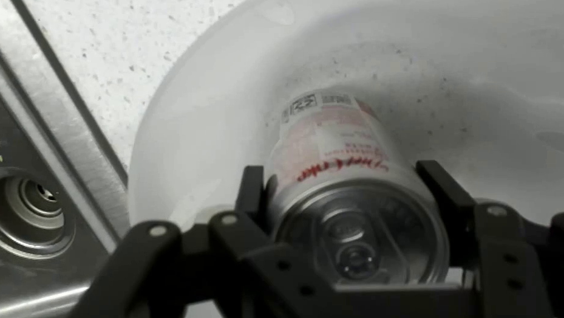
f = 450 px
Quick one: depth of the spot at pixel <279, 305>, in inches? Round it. around 3 in
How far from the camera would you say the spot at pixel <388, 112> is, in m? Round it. around 0.24 m
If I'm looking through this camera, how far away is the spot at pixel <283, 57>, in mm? around 225 mm
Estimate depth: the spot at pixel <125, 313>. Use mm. around 88 mm
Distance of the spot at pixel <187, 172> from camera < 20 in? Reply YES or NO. YES
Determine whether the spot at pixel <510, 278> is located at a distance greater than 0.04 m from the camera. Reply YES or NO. YES
